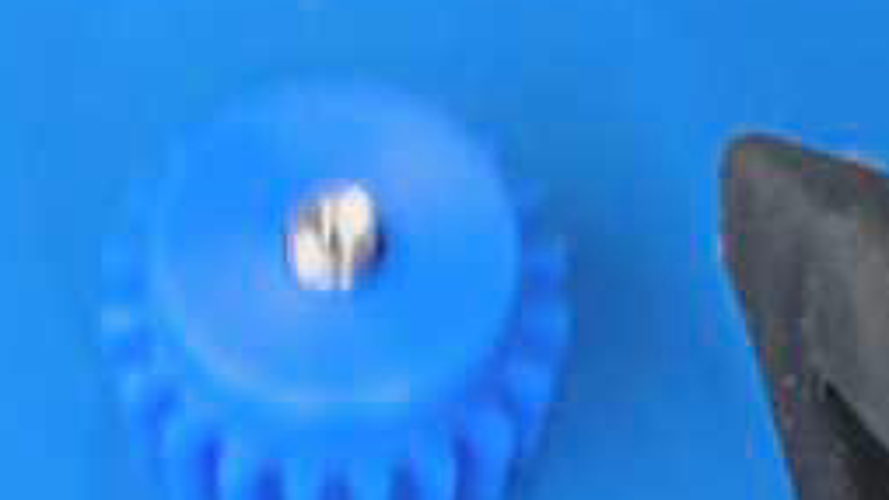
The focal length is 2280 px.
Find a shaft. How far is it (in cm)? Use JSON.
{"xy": [334, 232], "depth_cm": 29.3}
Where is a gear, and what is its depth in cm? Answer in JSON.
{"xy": [341, 344], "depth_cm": 28.8}
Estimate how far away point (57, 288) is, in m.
0.338
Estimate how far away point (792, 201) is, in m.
0.137
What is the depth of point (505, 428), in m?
0.299
